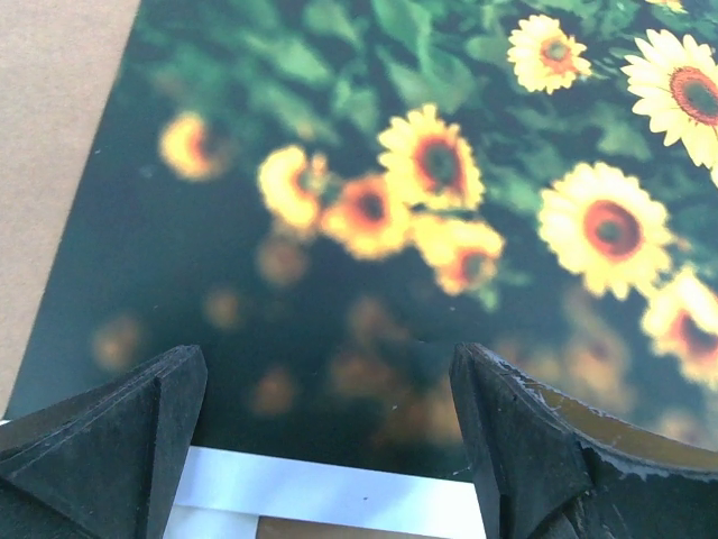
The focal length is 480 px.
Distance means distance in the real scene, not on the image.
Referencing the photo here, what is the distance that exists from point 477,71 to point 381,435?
15.7cm

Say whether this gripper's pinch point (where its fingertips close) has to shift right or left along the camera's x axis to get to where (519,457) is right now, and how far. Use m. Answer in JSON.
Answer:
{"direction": "right", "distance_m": 0.043}

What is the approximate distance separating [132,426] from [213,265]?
0.068 meters

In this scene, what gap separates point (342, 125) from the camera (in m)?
0.186

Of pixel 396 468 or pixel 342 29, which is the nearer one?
pixel 396 468

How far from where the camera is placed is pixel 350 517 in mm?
152

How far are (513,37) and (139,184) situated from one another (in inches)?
6.91

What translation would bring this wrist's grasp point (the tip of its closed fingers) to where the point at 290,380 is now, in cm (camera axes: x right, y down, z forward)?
(-1.3, 1.0, 0.9)

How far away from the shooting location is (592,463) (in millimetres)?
69

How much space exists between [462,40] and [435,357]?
139 mm

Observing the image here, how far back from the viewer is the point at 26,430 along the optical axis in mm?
81

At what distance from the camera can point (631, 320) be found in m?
0.200

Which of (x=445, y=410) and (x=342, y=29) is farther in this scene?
(x=342, y=29)

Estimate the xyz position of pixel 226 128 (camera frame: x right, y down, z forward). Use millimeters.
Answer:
(-48, -50, 172)

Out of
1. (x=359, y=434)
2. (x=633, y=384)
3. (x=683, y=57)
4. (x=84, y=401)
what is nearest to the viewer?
(x=84, y=401)

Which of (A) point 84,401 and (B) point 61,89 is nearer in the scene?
(A) point 84,401

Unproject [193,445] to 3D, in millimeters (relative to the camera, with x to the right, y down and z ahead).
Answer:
(-50, 53, 145)

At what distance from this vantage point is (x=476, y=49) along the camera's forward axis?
214mm

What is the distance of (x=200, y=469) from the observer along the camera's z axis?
14.3 cm

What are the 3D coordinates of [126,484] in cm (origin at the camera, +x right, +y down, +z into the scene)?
(-4.8, 4.4, 9.8)

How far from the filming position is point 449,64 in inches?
8.17

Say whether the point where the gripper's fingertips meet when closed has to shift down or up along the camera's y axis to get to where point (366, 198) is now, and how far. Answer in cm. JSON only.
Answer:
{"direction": "up", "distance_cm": 5.3}

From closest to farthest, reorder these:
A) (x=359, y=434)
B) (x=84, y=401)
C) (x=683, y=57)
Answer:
(x=84, y=401) → (x=359, y=434) → (x=683, y=57)

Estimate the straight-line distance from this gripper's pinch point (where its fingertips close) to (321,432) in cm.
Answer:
2.8

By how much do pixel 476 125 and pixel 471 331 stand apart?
8.7 centimetres

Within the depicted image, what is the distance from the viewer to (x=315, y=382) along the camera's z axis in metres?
0.159

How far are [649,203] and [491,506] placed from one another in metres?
0.167
